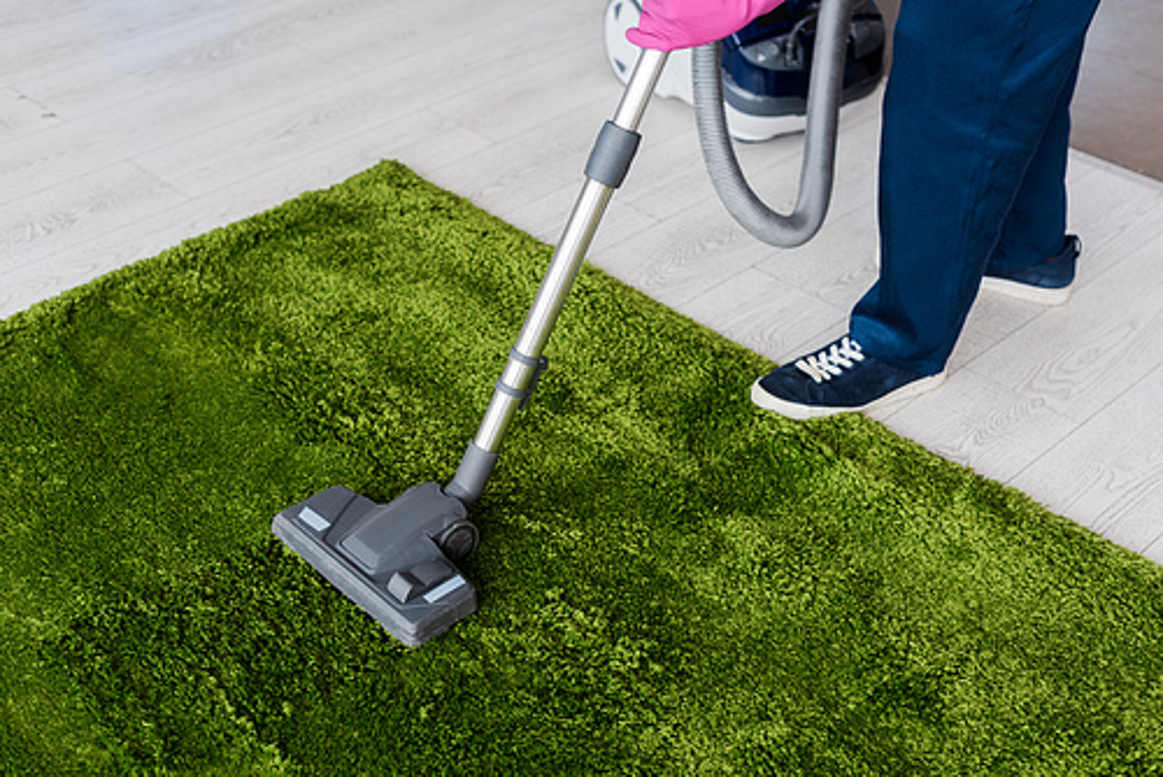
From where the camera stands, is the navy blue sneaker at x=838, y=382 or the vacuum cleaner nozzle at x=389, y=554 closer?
The vacuum cleaner nozzle.

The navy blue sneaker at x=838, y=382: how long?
0.27 meters.

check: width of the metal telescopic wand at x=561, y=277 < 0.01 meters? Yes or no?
No.

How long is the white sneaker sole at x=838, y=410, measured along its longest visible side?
0.27 meters.

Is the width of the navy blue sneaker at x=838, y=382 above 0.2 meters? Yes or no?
No.

